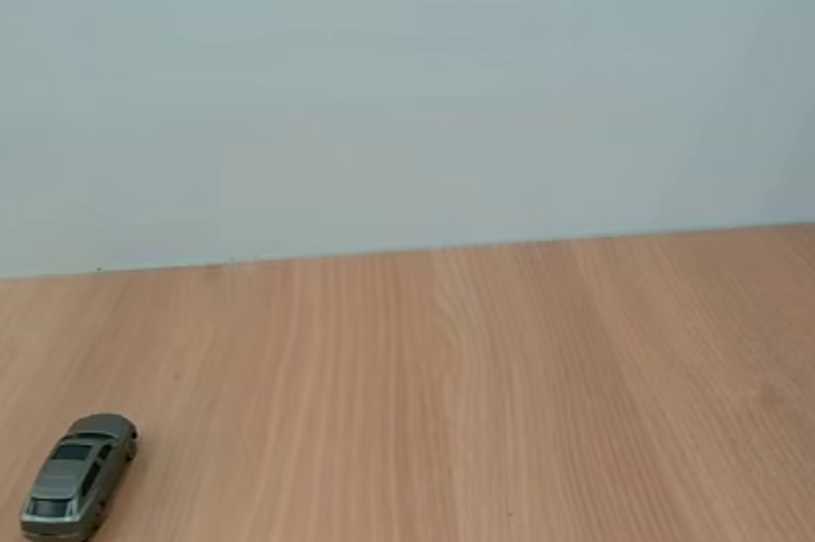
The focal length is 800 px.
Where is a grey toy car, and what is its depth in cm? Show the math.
Position in the image: (69, 501)
Opposite edges: (44, 462), (111, 494)
Apparent size = √((111 - 44)² + (494 - 462)²) = 74 px
True size ≈ 2.8 cm
Distance = focal length · true size / apparent size = 800 · 2.8 / 74 = 30.3 cm
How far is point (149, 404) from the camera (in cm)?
37.3
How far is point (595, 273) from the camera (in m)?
0.451
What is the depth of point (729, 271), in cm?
44.5
